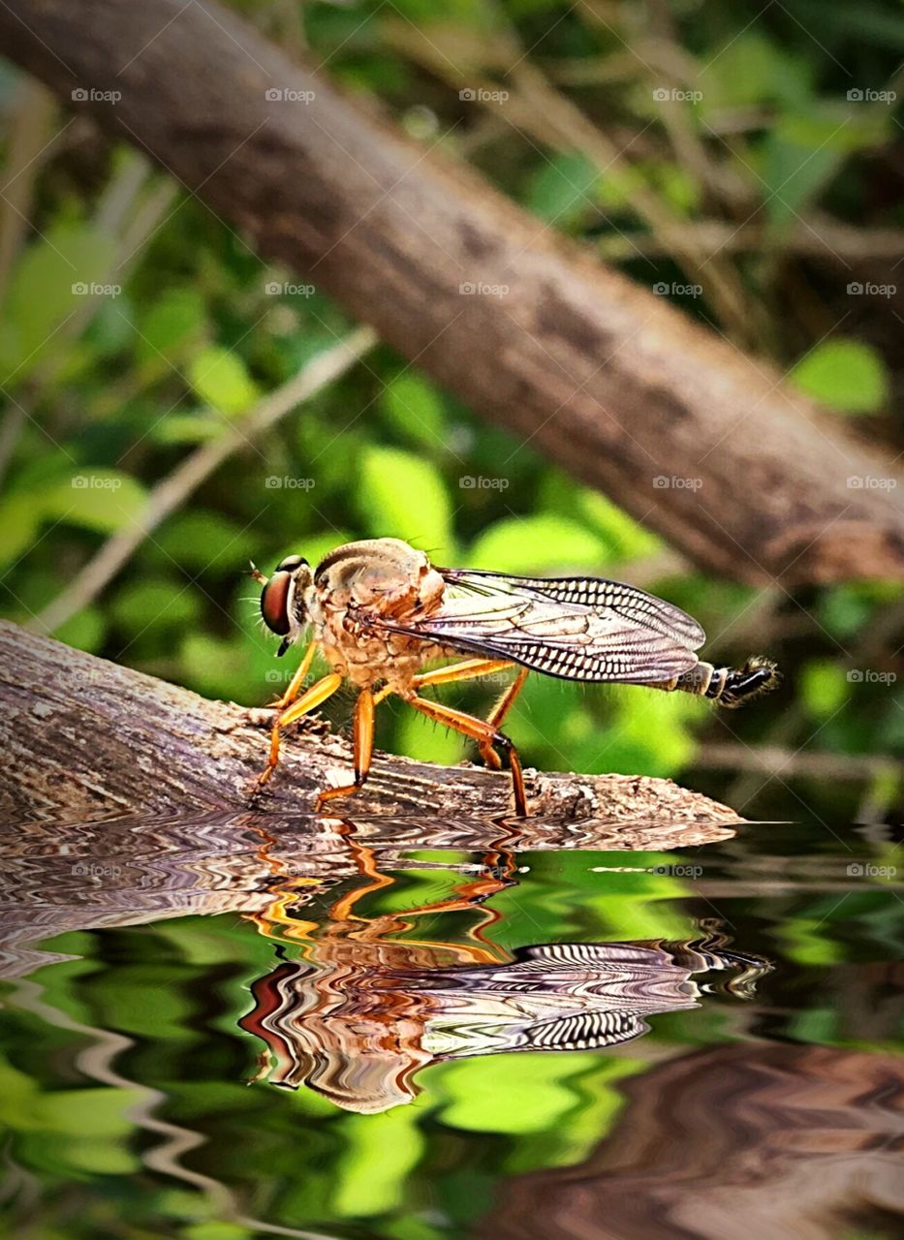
Give me the direct distance from the robber fly at (479, 624) to the spot at (296, 408).
(a) 4.0 centimeters (b) 2.5 centimeters
-> (a) 4.0 centimeters
Give me the direct distance from the spot at (243, 977) to the spot at (677, 506).
(a) 6.1 centimeters (b) 11.5 centimeters
-> (a) 6.1 centimeters
What's the depth of the robber fly at (479, 624) in this frame?
(a) 18.5 centimeters (b) 8.9 centimeters
-> (b) 8.9 centimeters
Which is more close to camera, the spot at (430, 600) or the spot at (296, 408)?
(a) the spot at (430, 600) (b) the spot at (296, 408)
-> (a) the spot at (430, 600)
Which has more distance from the camera: the spot at (243, 977) or the spot at (677, 506)?
(a) the spot at (243, 977) (b) the spot at (677, 506)
-> (b) the spot at (677, 506)
